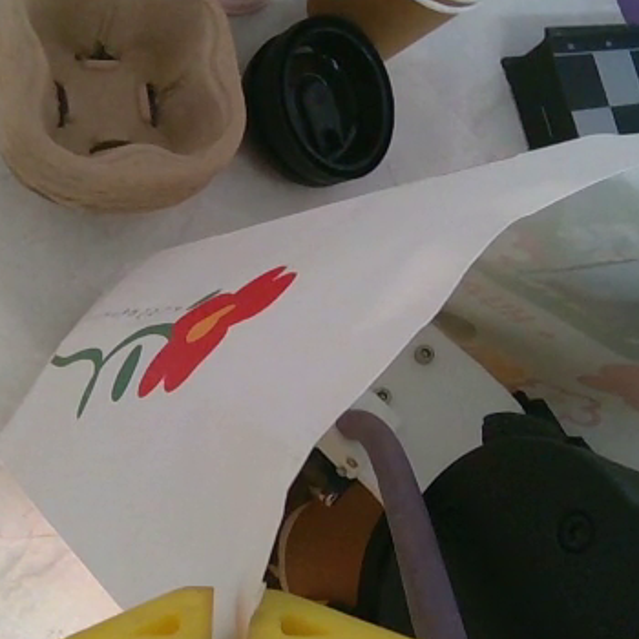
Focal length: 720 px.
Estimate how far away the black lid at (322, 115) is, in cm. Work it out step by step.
Physical span ≈ 8.7 cm
Endpoints: (299, 24), (339, 182)
Span in the image = √((339 − 299)² + (182 − 24)²) = 163 px
Distance from the camera = focal length × physical span / span in the image = 720 × 8.7 / 163 = 38.4 cm
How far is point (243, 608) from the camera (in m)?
0.088
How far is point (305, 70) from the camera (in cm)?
40.5
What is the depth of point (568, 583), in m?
0.102
